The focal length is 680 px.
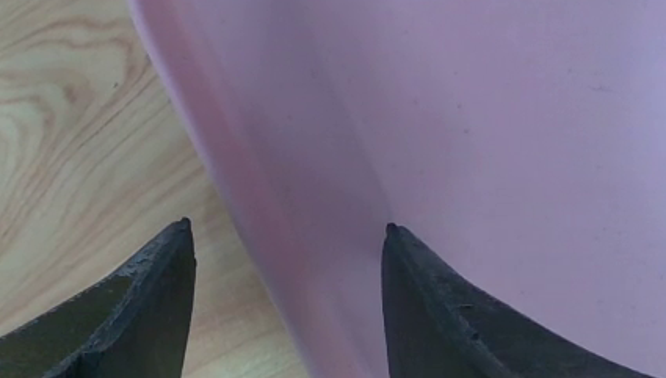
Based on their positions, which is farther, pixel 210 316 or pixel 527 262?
pixel 210 316

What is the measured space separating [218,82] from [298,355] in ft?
0.232

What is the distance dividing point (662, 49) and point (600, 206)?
0.109 ft

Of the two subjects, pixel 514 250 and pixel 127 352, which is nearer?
pixel 127 352

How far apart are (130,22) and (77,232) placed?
0.057 meters

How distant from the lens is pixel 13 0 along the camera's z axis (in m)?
0.157

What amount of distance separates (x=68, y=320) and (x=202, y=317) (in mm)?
85

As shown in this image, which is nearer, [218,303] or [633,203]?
[633,203]

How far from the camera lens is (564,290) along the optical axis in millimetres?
150

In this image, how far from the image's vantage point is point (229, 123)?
152mm

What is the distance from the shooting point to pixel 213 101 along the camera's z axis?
0.150 metres

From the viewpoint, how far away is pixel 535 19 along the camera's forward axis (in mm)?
134

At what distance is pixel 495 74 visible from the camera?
139mm

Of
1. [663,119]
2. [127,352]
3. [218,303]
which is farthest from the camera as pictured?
[218,303]

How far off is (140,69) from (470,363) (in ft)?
0.355

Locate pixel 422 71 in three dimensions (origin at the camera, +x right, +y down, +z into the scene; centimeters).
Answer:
(1.8, -2.5, 14.1)

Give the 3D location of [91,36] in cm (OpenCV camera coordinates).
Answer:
(-5.7, -3.6, 15.6)

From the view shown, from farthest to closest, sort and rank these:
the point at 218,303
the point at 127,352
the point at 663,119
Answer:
the point at 218,303
the point at 663,119
the point at 127,352

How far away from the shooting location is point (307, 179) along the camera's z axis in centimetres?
15.4

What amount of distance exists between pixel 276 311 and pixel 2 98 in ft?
0.287

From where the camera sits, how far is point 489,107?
0.141 meters

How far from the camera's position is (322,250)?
0.158 m

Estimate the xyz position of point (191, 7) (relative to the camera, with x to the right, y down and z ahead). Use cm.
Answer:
(-3.1, -4.0, 14.6)
